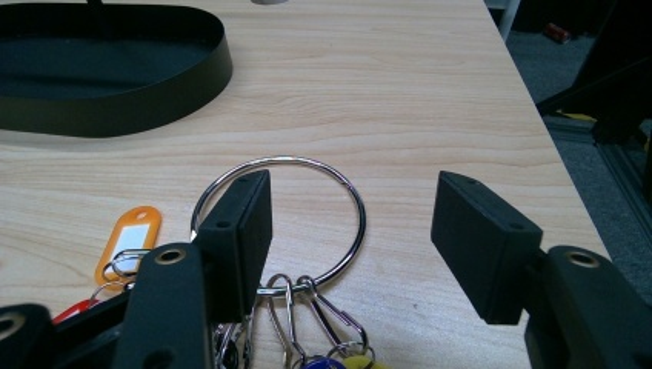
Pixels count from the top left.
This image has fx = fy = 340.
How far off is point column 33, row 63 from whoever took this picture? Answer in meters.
About 0.300m from the camera.

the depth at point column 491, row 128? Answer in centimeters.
It's roughly 21.4cm from the lens.

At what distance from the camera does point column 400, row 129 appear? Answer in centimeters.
Approximately 21.6cm.

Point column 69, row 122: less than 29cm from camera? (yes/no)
yes

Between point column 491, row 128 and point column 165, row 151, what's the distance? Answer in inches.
roughly 8.2in

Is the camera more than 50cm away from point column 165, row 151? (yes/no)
no

